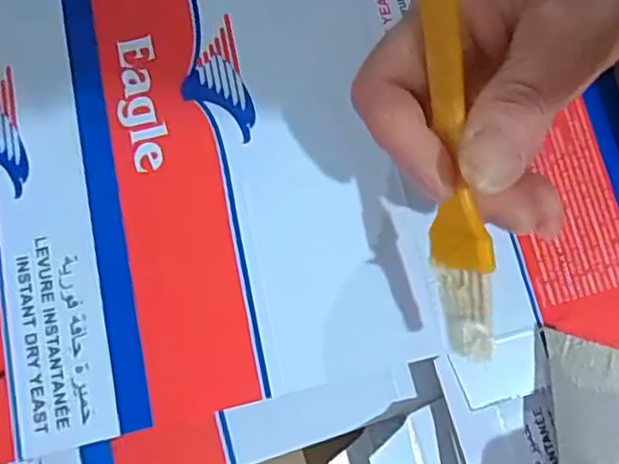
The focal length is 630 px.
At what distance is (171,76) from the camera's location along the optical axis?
0.811 feet

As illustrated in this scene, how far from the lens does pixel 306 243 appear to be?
235mm

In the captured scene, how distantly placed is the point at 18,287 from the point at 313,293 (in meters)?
0.108

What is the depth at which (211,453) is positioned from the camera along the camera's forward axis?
242mm

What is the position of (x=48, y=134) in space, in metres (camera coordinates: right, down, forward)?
(-0.099, -0.039, 0.253)

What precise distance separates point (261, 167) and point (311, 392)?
82mm

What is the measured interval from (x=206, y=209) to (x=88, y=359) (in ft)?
0.214

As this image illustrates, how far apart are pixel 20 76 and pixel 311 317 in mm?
148

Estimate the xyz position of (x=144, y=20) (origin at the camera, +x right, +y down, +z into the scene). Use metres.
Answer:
(-0.065, -0.085, 0.251)

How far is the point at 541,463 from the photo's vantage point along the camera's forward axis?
226mm

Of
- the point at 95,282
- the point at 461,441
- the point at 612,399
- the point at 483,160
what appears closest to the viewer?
the point at 483,160

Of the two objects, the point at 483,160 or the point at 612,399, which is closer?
the point at 483,160

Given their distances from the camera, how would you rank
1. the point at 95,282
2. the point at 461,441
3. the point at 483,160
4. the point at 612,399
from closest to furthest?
1. the point at 483,160
2. the point at 612,399
3. the point at 461,441
4. the point at 95,282

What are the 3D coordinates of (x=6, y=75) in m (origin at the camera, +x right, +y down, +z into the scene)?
(-0.118, -0.063, 0.255)

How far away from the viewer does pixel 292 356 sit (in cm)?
23.2

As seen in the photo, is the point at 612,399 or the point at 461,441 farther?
the point at 461,441

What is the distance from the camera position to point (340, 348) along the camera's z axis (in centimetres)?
23.1

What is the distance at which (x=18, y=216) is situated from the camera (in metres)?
0.250

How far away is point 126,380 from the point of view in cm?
24.2

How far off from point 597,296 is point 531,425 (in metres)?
0.052

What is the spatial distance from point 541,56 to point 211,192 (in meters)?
0.130

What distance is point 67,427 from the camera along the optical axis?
0.793 ft

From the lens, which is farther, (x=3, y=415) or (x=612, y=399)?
(x=3, y=415)
